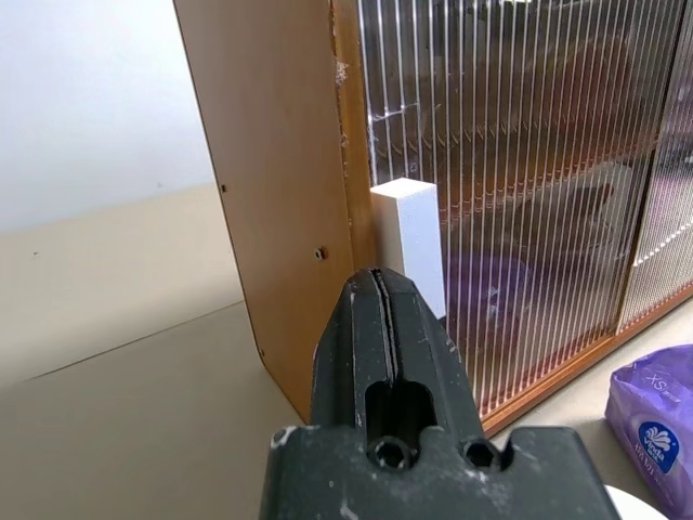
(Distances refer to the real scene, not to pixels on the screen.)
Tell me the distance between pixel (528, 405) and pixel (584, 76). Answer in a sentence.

The real-world distance between pixel (528, 405) and pixel (584, 76) is approximately 175 millimeters.

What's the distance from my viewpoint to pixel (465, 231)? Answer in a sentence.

The distance between the lens and pixel (465, 231) is 171 millimeters.

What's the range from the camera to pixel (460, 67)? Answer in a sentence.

The distance from the camera to pixel (460, 67) is 142 millimeters.

